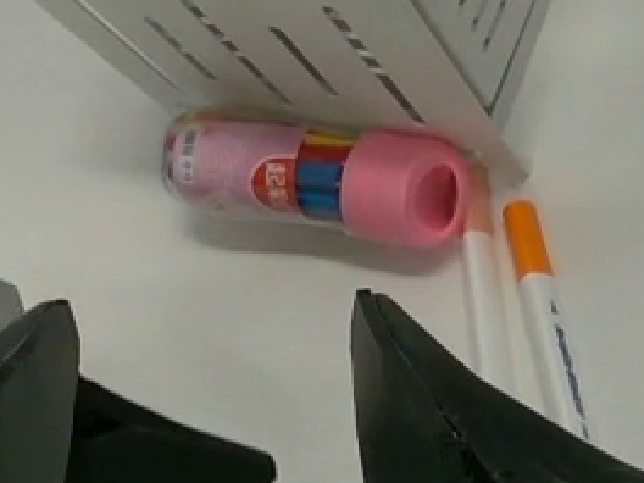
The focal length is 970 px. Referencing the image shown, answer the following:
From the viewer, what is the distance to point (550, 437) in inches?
3.63

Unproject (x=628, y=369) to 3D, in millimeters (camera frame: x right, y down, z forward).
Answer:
(101, 42, 329)

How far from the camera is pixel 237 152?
1.283ft

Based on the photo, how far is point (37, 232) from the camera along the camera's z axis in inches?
19.51

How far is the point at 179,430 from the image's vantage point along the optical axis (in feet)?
1.012

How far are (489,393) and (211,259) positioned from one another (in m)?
0.336

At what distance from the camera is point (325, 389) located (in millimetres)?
381

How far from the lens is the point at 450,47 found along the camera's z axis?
307 millimetres

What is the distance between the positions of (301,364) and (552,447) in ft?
0.995

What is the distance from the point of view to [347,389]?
0.376m

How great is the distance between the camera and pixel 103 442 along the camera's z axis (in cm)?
29.0

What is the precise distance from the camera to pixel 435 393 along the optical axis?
4.05 inches

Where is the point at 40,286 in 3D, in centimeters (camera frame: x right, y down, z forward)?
(-14.2, 2.3, 47.9)

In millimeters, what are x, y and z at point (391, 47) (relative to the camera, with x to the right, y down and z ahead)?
(22, -62, 310)

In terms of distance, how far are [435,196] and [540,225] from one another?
0.040 metres

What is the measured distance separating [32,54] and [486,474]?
0.527m

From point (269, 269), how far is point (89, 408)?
0.461 ft
